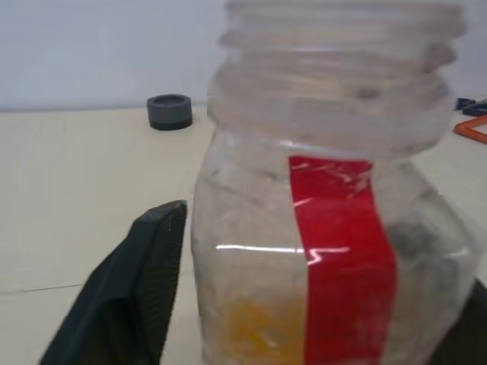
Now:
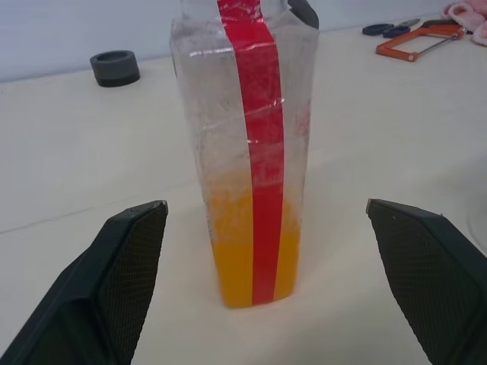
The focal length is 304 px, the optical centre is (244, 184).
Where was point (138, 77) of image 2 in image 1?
[190, 123]
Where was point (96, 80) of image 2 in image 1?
[148, 121]
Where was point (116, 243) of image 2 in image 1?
on the gripper
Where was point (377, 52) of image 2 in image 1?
[455, 132]
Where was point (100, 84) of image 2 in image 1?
[151, 126]
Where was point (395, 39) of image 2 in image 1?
[479, 119]
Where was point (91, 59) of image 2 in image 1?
[148, 101]
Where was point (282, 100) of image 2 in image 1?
moved
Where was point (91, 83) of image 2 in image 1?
[143, 123]
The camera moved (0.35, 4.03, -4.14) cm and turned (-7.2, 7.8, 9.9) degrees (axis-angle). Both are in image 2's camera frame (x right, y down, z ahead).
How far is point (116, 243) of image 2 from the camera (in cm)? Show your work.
In image 1: it moves with the camera, so can't triangulate
Depth: about 6.8 cm
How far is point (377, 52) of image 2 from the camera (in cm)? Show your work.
In image 1: (455, 132)
Lens distortion: small
With the camera's turn undone = (455, 132) rotated by (7.2, -7.8, -9.9) degrees = (391, 66)
Shift in x = 391 - 377 = 14 px
Pixels from centre = 391 - 244 = 147 px
Depth = (focal length * move right - pixels from centre * move ahead) / shift = (304 * 0.35 - 147 * (-4.14)) / 14 = (106.4 - (-608.58)) / 14 = 714.98 / 14 = 51.1 cm
